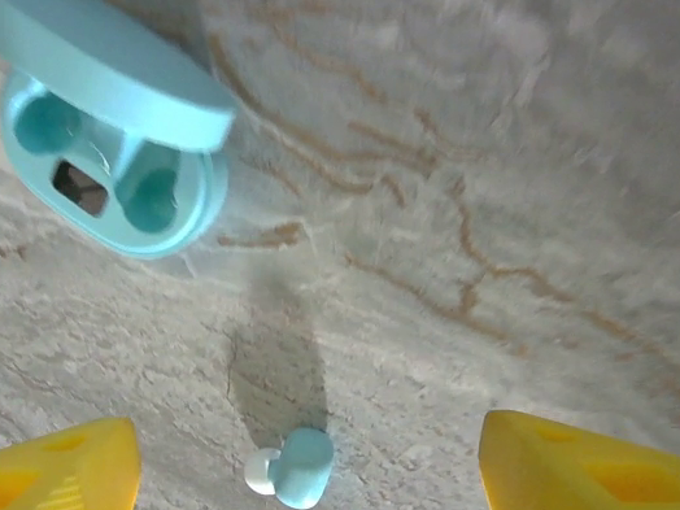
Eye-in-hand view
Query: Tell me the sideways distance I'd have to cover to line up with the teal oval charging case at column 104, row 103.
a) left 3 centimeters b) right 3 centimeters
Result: a
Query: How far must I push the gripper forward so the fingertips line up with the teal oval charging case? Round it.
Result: 1 centimeter
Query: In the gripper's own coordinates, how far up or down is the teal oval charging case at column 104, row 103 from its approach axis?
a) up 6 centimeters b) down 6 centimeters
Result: a
